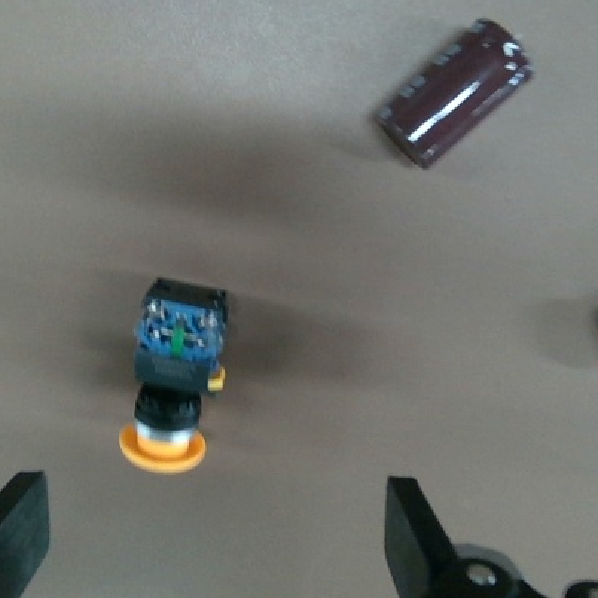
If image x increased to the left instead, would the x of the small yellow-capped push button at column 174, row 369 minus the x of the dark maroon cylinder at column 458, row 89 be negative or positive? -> positive
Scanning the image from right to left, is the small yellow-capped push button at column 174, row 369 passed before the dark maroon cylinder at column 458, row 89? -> no
